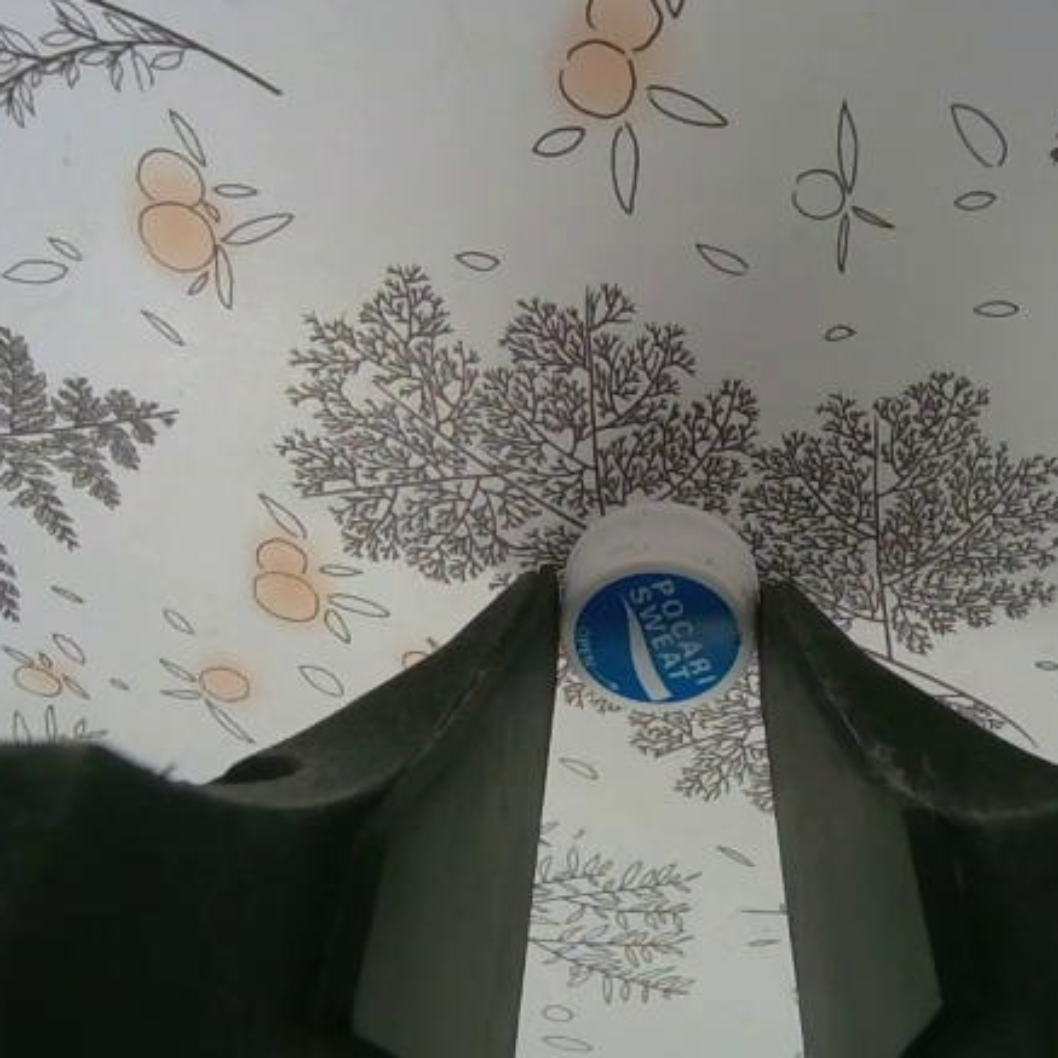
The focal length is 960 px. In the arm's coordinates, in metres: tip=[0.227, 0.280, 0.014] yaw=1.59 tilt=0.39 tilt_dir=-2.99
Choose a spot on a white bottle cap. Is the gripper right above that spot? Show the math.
White bottle cap: pixel (659, 584)
Where the gripper would land: (656, 595)
Offset right in the image ≈ 0.000 m
Offset up in the image ≈ 0.008 m
Image right, in the arm's axes = (cos(yaw), sin(yaw)) = (cos(1.59), sin(1.59)) = (-0.019, 1.000)
Image up, in the arm's axes = (-sin(yaw), cos(yaw)) = (-1.000, -0.019)
Move = offset right · image right + offset up · image up = 0.000 · (-0.019, 1.000) + 0.008 · (-1.000, -0.019) = (-0.008, 0.000) m
Target = tip + move = (0.227, 0.280) + (-0.008, 0.000) = (0.219, 0.280) m
Length of the move = √((-0.008)² + 0.000²) = 0.008 m
Lined up (within 0.02 m)? 0.008 < 0.02, so yes
